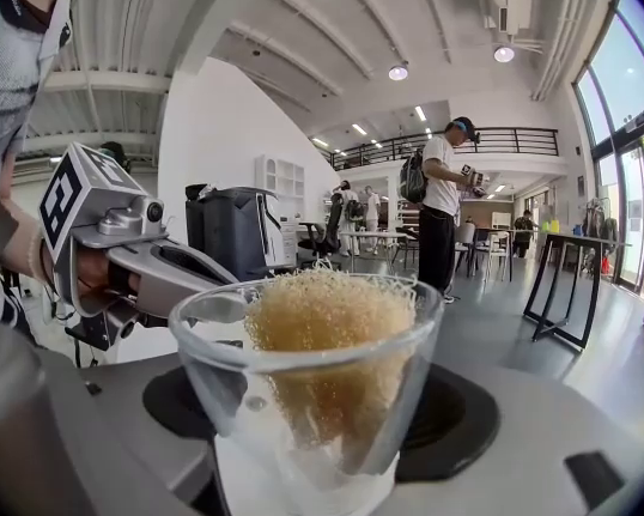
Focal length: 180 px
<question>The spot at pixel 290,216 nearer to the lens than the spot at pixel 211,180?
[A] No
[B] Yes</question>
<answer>A</answer>
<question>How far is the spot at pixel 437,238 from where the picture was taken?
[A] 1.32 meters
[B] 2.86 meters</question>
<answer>A</answer>
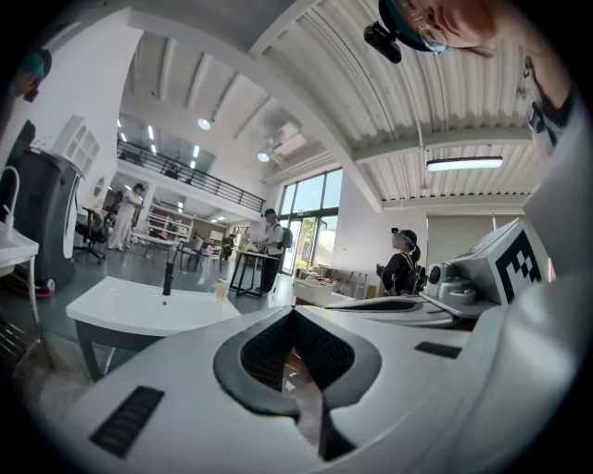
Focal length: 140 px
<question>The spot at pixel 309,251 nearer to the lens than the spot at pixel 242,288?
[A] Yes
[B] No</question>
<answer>B</answer>
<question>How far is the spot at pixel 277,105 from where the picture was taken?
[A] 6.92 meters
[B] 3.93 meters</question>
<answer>B</answer>
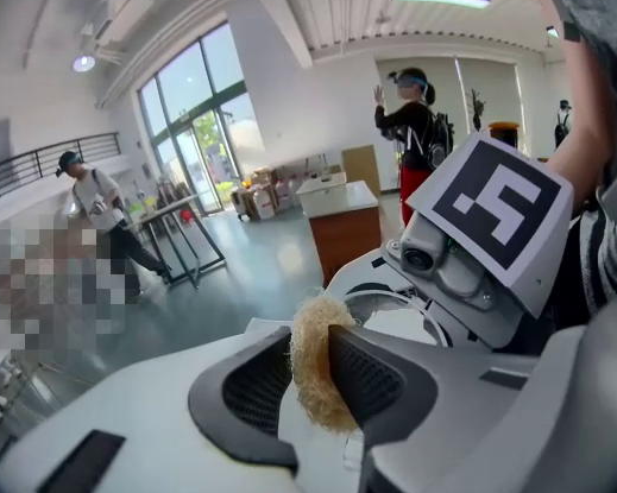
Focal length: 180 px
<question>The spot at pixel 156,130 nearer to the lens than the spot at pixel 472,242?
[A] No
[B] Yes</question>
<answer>A</answer>
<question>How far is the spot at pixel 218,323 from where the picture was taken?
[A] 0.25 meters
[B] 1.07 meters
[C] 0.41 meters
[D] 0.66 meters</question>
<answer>B</answer>
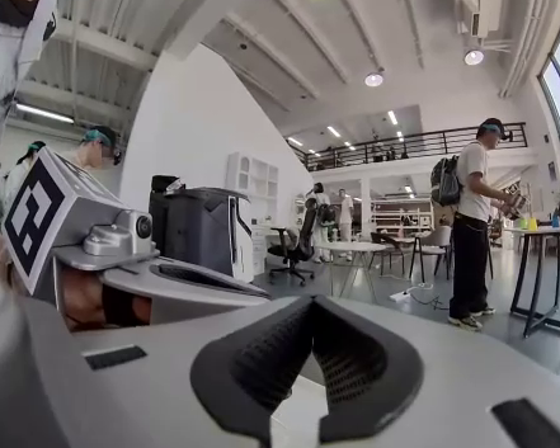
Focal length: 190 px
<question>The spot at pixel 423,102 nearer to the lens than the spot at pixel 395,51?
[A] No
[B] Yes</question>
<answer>A</answer>
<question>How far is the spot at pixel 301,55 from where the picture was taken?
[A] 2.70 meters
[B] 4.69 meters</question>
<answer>B</answer>
